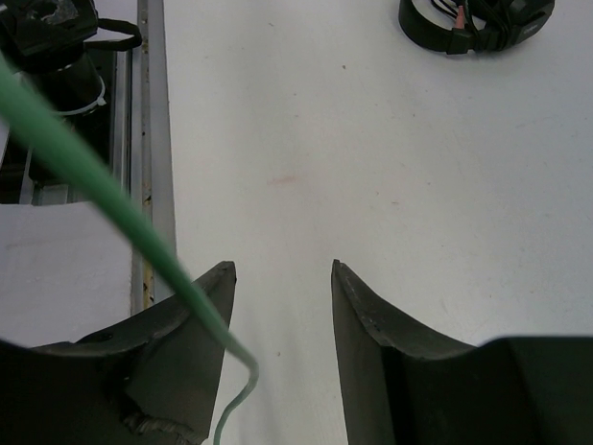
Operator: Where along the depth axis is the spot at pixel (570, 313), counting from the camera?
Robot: 31.1 cm
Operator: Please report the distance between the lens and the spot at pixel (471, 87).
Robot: 45.4 cm
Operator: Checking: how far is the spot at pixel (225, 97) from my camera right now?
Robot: 41.9 cm
